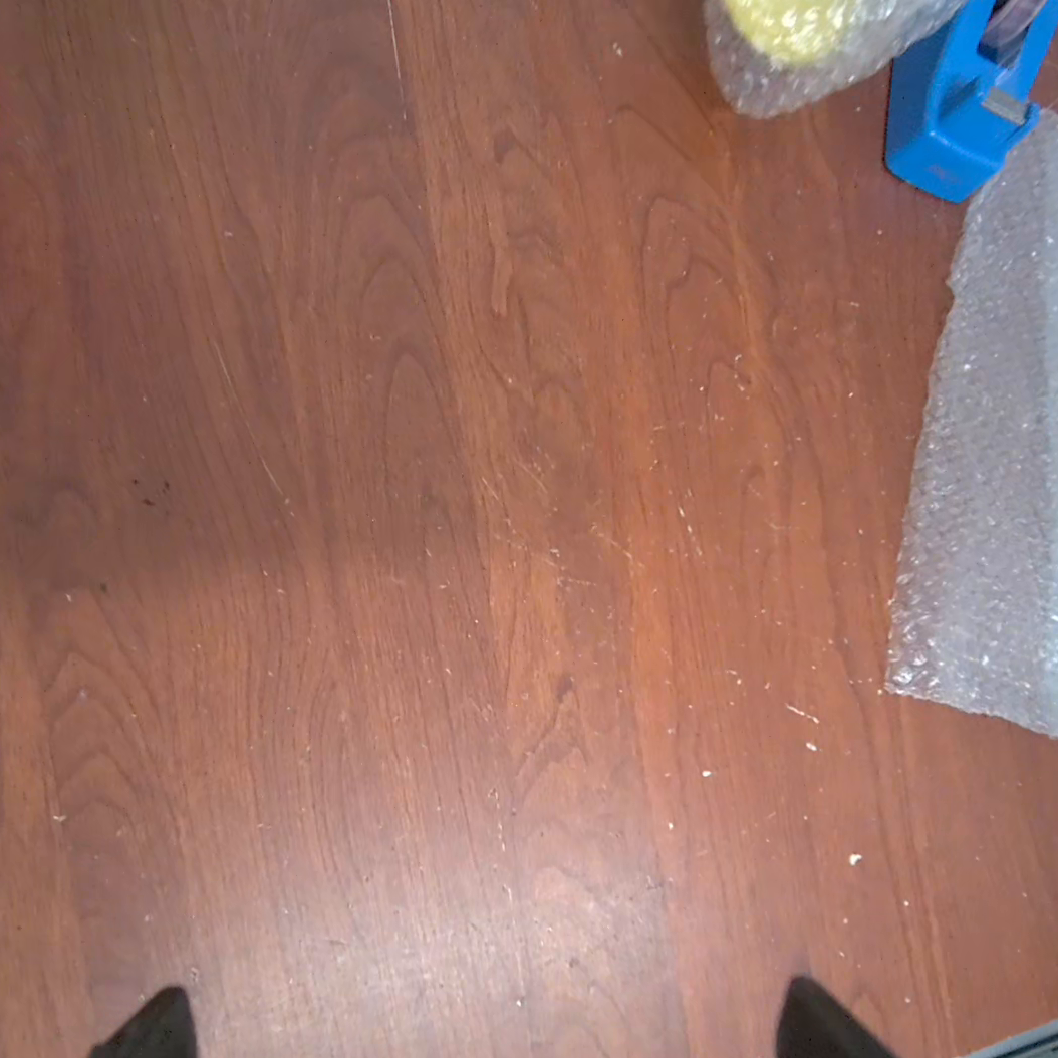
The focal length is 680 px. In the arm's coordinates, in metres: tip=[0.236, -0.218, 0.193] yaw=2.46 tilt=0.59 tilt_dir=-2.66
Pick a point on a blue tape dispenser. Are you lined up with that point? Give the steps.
Blue tape dispenser: pixel (965, 114)
Spot straight below the gripper: (383, 784)
Error right in the image ≈ 0.260 m
Error up in the image ≈ 0.279 m
Image right, in the arm's axes = (cos(yaw), sin(yaw)) = (cos(2.46), sin(2.46)) = (-0.777, 0.630)
Image up, in the arm's axes = (-sin(yaw), cos(yaw)) = (-0.630, -0.777)
Move = error right × image right + error up × image up = 0.260 × (-0.777, 0.630) + 0.279 × (-0.630, -0.777) = (-0.378, -0.053) m
Goal = tip + move = (0.236, -0.218) + (-0.378, -0.053) = (-0.142, -0.271) m
Length of the move = √((-0.378)² + (-0.053)²) = 0.382 m
Lined up (within 0.02 m)? 0.382 ≥ 0.02, so no
